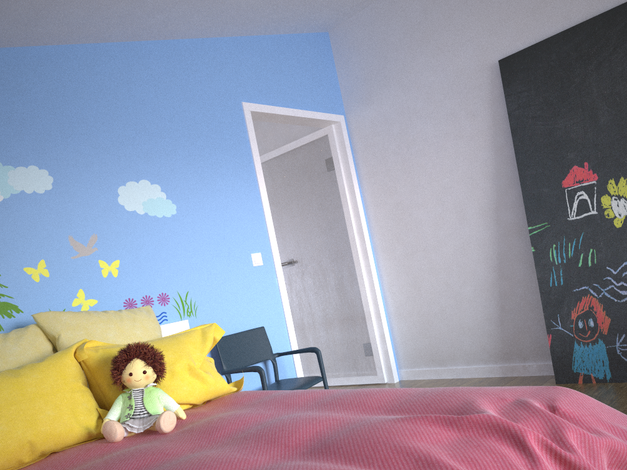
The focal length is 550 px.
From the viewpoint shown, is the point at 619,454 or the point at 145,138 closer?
the point at 619,454

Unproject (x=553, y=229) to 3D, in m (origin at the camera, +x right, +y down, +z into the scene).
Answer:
(1.41, -0.03, 3.26)

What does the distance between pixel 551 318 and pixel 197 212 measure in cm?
218

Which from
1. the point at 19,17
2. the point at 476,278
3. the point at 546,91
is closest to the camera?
the point at 19,17

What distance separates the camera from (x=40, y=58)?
2.78m

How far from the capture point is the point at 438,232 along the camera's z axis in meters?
3.95

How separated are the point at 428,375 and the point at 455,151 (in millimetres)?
1644

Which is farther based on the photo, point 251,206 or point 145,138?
point 251,206

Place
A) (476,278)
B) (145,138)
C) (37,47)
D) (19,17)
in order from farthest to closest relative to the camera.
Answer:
(476,278)
(145,138)
(37,47)
(19,17)

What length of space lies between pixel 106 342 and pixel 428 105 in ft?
8.91

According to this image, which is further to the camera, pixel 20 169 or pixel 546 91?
pixel 546 91

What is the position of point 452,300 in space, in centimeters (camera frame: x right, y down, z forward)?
(98, 46, 391)

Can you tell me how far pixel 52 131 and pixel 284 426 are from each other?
200cm

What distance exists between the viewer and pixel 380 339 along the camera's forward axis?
4251 mm

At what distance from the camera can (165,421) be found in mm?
1804

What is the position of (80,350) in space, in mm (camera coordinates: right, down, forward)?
(-864, 429, 2024)

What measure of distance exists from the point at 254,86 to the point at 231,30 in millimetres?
375

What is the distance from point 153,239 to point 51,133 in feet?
2.36

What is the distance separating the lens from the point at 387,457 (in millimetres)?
1151

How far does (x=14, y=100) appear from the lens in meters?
2.64

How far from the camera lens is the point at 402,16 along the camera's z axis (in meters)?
4.04

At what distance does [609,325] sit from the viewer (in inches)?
119

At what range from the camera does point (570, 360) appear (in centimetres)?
316
